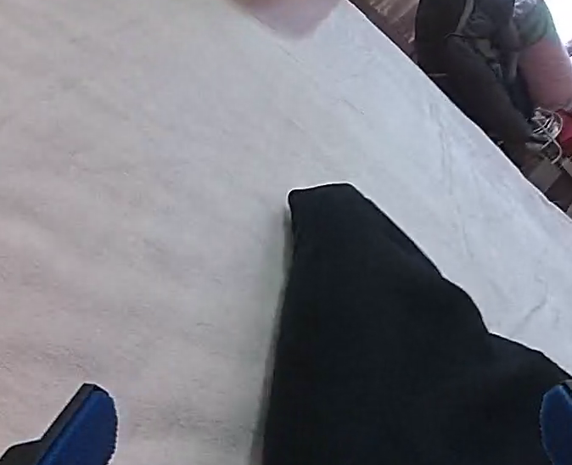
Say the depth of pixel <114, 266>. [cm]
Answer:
I'd say 20.2 cm.
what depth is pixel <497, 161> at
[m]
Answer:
1.036 m or so.
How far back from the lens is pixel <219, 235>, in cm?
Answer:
Roughly 26.5 cm.
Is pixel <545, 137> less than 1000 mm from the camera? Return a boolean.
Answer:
False
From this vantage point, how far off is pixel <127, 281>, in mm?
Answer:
I'd say 202 mm.
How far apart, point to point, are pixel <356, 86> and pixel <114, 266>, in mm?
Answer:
About 509 mm apart.
